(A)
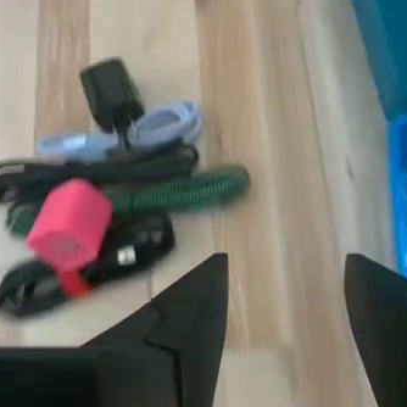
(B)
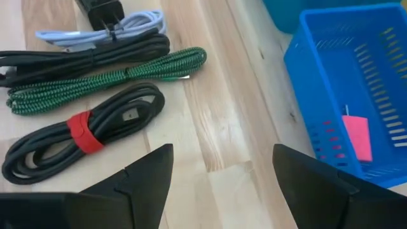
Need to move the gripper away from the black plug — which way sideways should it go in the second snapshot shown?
right
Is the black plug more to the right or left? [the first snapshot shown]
left
